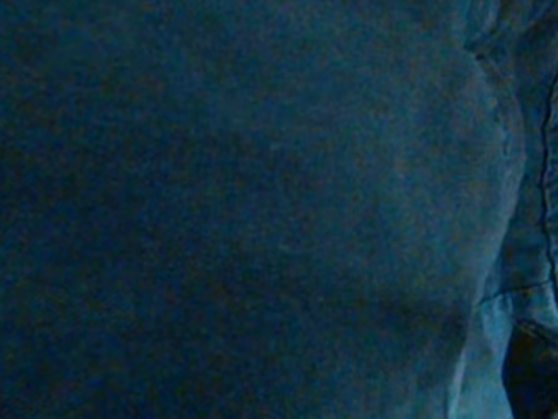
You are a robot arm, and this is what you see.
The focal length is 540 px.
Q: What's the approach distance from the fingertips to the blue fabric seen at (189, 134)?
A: ~17 mm.
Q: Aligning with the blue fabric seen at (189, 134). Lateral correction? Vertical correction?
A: Left by 10 mm, up by 35 mm.
